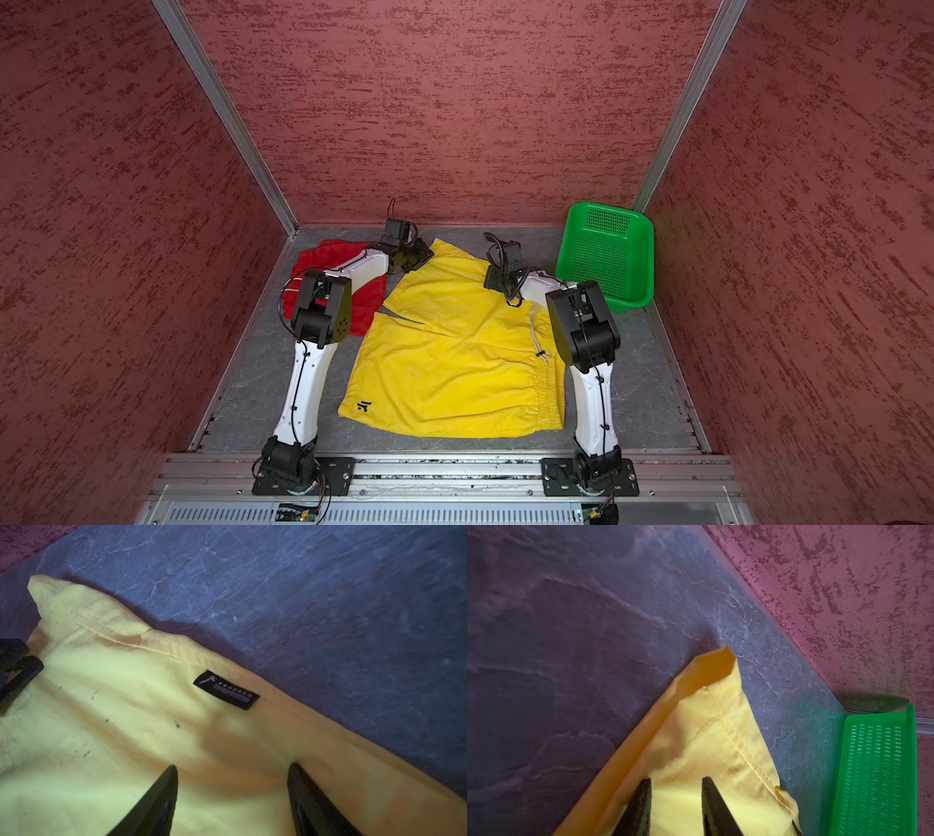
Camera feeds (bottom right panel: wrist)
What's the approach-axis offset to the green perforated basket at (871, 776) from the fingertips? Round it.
Roughly 16 centimetres ahead of the tips.
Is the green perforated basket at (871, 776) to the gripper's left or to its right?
Should be right.
